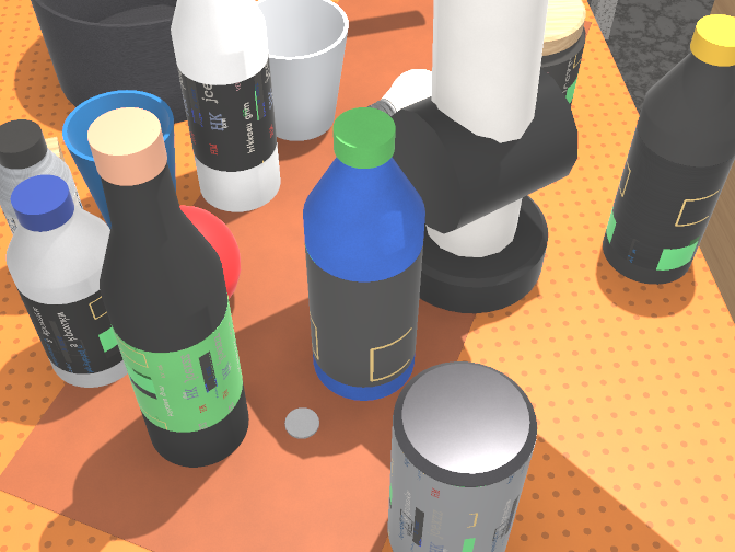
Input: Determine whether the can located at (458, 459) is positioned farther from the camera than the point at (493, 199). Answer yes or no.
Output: No.
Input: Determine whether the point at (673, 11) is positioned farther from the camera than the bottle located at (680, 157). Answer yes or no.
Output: Yes.
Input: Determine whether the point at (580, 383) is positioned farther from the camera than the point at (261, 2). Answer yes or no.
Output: No.
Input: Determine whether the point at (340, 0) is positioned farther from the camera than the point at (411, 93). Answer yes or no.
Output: Yes.
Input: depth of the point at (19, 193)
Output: About 48.9 centimeters.
